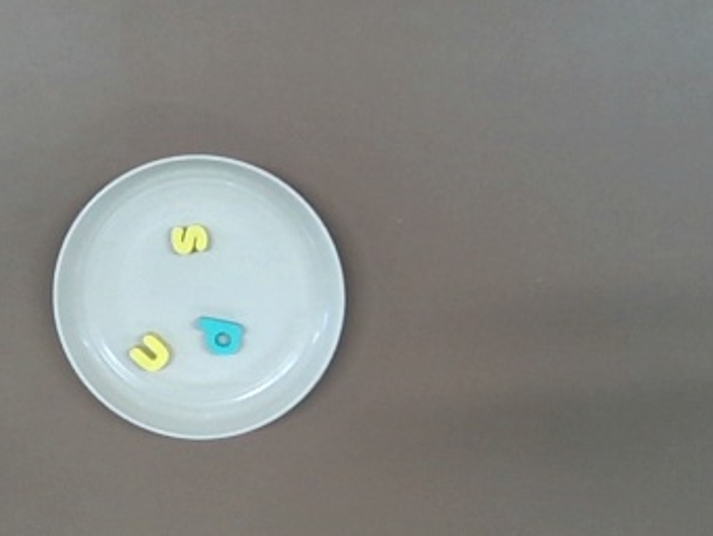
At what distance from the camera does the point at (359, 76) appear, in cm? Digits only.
55.1
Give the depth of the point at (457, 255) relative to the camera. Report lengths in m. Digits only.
0.578
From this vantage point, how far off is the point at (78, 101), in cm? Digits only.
53.2
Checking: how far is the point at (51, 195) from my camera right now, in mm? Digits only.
540
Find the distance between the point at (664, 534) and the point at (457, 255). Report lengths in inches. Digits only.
10.6
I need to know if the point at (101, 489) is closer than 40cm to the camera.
no
